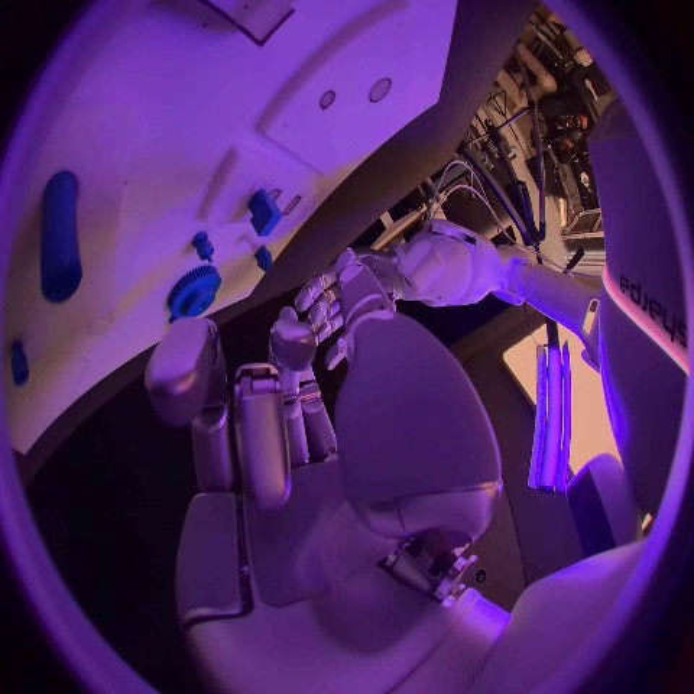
Operator: Guess how far the surface at [276, 255] is from the lens. Use inches.
Robot: It's roughly 11.5 inches from the lens.
Operator: Distance of the surface at [256, 171] from the lens, in inches?
Robot: Estimated at 4.4 inches.
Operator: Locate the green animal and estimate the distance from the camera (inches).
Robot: I can't spot any green animal.
Operator: Where in the image do you see a gear, and how far from the camera (in inches)?
Robot: [193, 289], 6.2 inches
